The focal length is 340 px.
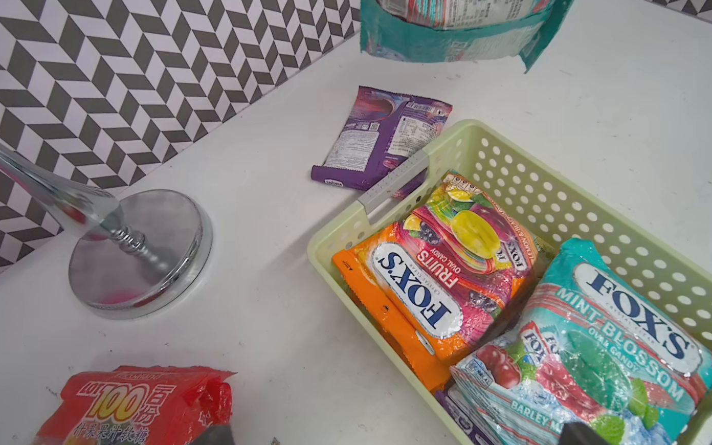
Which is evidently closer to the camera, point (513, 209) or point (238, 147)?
point (513, 209)

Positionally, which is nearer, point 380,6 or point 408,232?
point 380,6

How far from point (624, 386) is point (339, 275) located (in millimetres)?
232

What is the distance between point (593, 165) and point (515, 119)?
11.1 cm

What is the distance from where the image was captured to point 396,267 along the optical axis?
0.319 m

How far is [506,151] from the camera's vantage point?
1.082 ft

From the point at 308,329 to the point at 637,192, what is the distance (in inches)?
15.53

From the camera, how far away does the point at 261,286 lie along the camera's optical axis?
38.9 cm

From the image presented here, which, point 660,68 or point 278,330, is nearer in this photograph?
point 278,330

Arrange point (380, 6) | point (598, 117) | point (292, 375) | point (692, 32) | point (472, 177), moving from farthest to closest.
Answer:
point (692, 32)
point (598, 117)
point (472, 177)
point (292, 375)
point (380, 6)

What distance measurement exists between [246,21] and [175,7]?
94mm

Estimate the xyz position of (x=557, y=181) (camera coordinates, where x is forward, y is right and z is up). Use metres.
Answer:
(0.295, 0.178, 0.033)

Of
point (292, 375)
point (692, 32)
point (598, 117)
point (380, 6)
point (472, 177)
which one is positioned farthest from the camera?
point (692, 32)

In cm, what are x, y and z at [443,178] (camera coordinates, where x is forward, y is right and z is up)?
(36.6, 9.6, 4.3)

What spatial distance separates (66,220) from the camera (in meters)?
0.361

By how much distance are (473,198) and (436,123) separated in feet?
0.520

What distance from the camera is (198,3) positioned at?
0.448 m

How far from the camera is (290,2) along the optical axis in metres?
0.528

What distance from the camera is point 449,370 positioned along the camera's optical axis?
274mm

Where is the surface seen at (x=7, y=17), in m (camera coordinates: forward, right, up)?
(0.351, -0.326, 0.180)

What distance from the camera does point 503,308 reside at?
0.289 metres

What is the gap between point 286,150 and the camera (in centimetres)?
49.0

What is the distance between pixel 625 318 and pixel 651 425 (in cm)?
6.5
